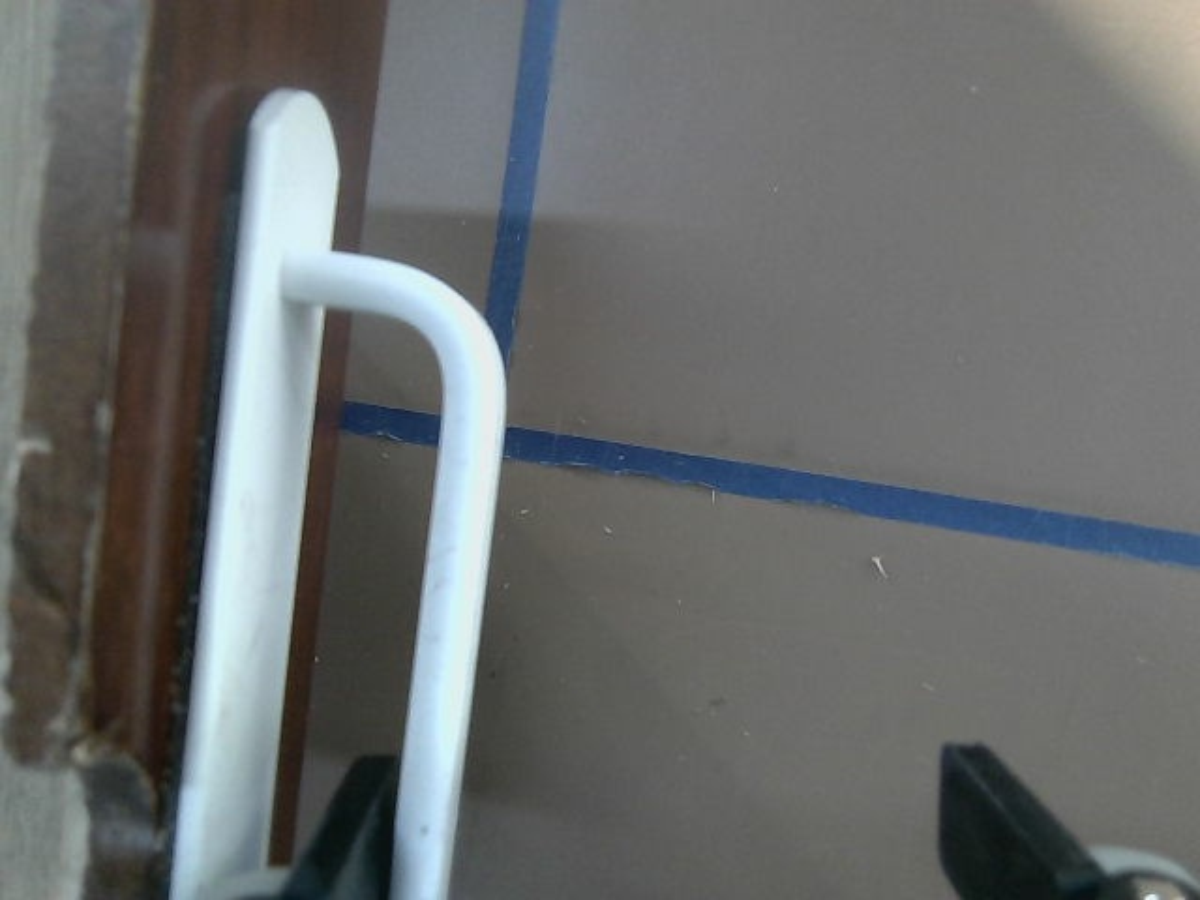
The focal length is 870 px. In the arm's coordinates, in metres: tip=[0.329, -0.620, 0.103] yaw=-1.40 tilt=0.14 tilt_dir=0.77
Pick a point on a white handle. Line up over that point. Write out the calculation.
White handle: at (460, 563)
Spot straight below the gripper: (673, 652)
Gap right in the picture ≈ -0.025 m
Gap up in the picture ≈ 0.044 m
Picture right, in the arm's axes = (cos(yaw), sin(yaw)) = (cos(-1.40), sin(-1.40)) = (0.170, -0.985)
Picture up, in the arm's axes = (-sin(yaw), cos(yaw)) = (0.985, 0.170)
Move = gap right × picture right + gap up × picture up = -0.025 × (0.170, -0.985) + 0.044 × (0.985, 0.170) = (0.039, 0.032) m
New position = tip + move = (0.329, -0.620) + (0.039, 0.032) = (0.368, -0.588) m
Length of the move = √(0.039² + 0.032²) = 0.050 m
Lined up to begin with (within 0.02 m)? 0.050 ≥ 0.02, so no
